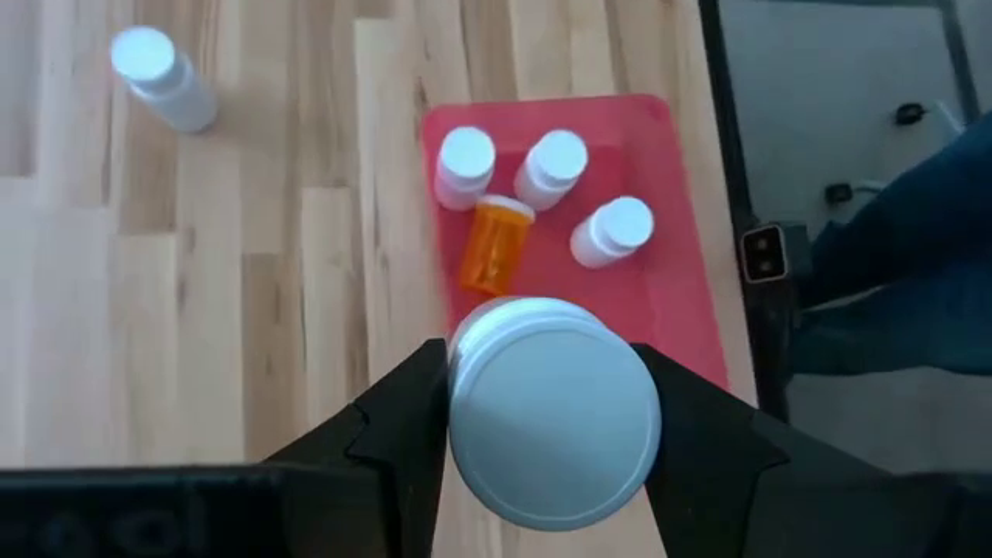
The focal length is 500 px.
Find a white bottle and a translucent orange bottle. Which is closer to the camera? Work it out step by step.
White bottle: pixel (152, 67), depth: about 30.7 cm
Translucent orange bottle: pixel (504, 216), depth: about 36.5 cm
Compare the depths: 30.7 < 36.5
Closer: white bottle
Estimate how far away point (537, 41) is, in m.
0.44
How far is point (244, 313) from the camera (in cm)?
36.1
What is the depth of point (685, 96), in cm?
45.6
